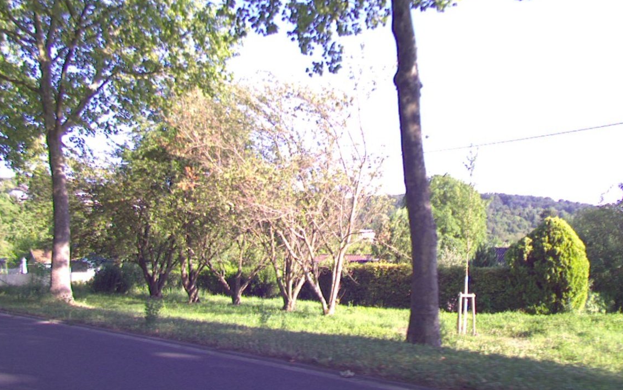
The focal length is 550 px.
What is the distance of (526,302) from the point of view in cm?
2303

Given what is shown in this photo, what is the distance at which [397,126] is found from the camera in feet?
27.9

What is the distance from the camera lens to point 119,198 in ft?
84.4

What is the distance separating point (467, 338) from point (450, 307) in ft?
31.8

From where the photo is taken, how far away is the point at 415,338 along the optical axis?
16.5 m

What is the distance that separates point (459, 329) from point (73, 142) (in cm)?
1769

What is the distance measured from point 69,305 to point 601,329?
1581cm

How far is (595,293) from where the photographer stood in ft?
79.8

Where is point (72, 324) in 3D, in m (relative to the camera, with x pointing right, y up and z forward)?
(-4.85, -2.56, 11.18)

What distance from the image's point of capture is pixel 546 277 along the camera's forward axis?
22.6 m

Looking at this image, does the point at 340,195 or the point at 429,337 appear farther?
the point at 340,195

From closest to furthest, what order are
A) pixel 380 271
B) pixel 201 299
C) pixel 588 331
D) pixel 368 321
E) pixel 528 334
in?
pixel 588 331 → pixel 528 334 → pixel 368 321 → pixel 380 271 → pixel 201 299

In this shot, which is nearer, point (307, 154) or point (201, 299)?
point (307, 154)

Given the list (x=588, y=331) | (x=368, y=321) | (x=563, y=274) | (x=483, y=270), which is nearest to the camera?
(x=588, y=331)

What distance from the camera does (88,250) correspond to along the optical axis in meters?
32.3

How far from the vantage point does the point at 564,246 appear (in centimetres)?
2209

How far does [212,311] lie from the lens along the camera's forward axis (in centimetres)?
2479

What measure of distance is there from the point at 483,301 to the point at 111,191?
17130mm

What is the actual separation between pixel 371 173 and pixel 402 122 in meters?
16.0

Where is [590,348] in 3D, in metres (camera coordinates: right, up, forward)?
(7.58, -4.04, 14.39)

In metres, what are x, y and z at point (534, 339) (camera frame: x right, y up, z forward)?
(6.56, -4.11, 15.70)

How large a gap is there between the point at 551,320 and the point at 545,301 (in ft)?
15.0
